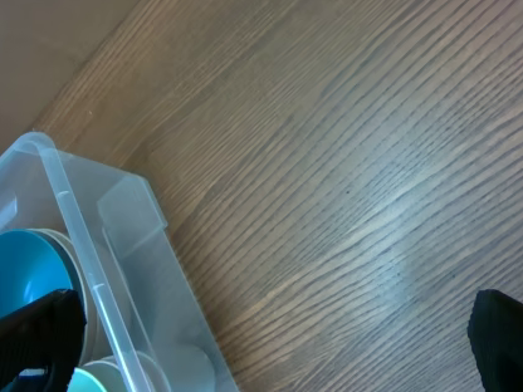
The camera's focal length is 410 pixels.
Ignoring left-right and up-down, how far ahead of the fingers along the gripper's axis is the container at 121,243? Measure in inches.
Approximately 11.7 in.
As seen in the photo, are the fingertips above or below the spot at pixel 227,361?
In the photo, the fingertips are above the spot at pixel 227,361.
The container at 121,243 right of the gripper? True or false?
False.
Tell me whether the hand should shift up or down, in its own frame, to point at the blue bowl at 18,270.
The gripper should go down.
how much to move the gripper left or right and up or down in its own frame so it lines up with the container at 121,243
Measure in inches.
You'd move 6.5 in left and 7.6 in down.
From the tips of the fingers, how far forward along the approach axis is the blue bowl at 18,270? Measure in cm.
That'd be 27.2 cm.
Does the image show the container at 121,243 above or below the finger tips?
The container at 121,243 appears above the finger tips in the image.
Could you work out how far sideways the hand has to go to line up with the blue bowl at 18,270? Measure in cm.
27.1 cm left, approximately.
